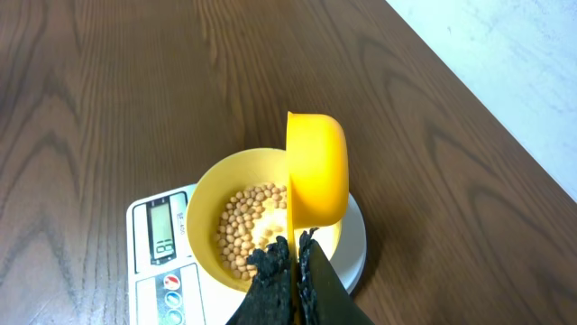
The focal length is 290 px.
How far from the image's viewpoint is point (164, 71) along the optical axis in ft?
1.37

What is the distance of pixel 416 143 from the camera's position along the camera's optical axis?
0.37 meters

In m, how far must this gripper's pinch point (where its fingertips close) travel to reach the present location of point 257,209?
0.17

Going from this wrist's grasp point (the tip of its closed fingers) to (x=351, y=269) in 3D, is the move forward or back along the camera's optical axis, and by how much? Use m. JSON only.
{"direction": "forward", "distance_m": 0.154}

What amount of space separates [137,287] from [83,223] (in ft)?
0.33

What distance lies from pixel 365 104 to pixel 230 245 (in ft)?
0.89

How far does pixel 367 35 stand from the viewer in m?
0.49

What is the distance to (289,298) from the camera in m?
0.07

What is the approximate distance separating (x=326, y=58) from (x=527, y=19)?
0.25m

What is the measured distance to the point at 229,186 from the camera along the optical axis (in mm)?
265

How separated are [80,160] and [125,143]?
5.1 cm

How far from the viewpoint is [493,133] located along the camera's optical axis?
0.39 m

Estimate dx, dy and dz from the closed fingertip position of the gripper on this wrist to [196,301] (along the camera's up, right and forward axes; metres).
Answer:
(-0.084, -0.075, 0.150)

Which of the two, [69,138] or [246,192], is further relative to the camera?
[69,138]

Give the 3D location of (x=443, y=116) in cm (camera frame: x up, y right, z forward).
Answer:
(6.2, 21.8, 40.3)

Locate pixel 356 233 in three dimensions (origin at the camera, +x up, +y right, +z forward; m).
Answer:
(-0.066, 0.064, 0.266)

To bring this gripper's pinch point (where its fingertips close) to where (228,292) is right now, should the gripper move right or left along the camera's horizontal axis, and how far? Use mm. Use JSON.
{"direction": "left", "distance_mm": 48}

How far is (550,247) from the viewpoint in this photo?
0.31 m

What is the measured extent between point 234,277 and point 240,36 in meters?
0.38

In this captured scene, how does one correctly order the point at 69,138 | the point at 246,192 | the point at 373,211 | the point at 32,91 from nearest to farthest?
the point at 246,192 < the point at 373,211 < the point at 69,138 < the point at 32,91

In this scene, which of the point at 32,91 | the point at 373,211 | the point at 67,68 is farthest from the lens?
the point at 67,68

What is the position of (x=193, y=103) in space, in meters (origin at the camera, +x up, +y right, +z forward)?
(0.077, -0.123, 0.389)

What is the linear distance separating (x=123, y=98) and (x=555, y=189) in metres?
0.55

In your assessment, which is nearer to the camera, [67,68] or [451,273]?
[451,273]

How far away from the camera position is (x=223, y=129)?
368 mm

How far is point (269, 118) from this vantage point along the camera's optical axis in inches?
15.05

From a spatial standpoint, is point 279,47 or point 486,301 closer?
point 486,301
